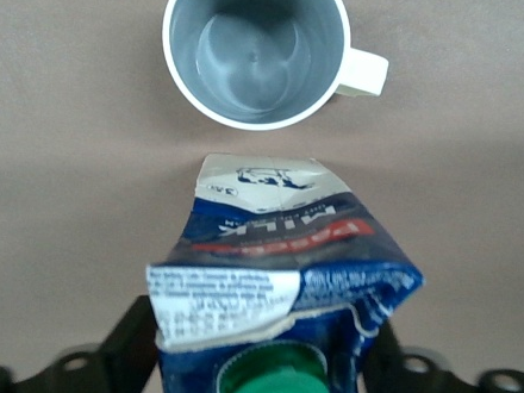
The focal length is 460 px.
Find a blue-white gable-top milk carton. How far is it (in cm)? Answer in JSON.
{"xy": [273, 288], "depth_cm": 11.4}
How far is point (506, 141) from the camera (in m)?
0.317
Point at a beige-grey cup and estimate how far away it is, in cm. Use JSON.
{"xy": [256, 35], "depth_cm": 29.0}
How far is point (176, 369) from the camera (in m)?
0.121
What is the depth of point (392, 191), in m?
0.315
